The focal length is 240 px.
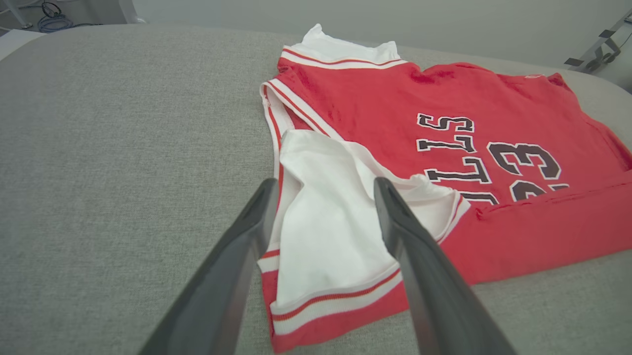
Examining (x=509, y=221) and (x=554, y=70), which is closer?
(x=509, y=221)

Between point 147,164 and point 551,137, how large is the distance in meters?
0.41

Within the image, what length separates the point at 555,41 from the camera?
608 mm

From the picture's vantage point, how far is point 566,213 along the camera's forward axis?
0.693 feet

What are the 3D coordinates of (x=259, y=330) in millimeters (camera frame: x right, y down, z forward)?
(-33, 97, 141)

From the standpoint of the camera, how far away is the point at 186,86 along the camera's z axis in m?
0.24

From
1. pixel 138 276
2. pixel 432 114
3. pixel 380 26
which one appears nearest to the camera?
pixel 138 276

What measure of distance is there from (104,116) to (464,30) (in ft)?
2.38

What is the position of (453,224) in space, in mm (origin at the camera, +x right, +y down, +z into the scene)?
(101, 41, 174)

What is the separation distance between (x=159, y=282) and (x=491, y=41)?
0.82 meters

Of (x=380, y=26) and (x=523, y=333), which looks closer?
(x=523, y=333)

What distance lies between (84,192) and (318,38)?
313 mm

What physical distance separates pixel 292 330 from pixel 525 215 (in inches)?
8.36

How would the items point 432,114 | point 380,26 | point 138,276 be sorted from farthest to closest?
point 380,26, point 432,114, point 138,276

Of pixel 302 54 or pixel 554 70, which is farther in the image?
pixel 554 70

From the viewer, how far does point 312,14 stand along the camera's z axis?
0.53 metres

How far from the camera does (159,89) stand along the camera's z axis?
0.23 meters

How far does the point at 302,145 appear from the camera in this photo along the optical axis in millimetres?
186

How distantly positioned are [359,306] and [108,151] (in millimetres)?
218

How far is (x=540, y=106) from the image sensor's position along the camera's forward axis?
309 mm

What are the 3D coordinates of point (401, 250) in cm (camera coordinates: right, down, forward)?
(2.7, 2.5, 7.5)

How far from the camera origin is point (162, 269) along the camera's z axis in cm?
14.8

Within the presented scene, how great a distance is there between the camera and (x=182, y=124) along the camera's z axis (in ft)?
0.69
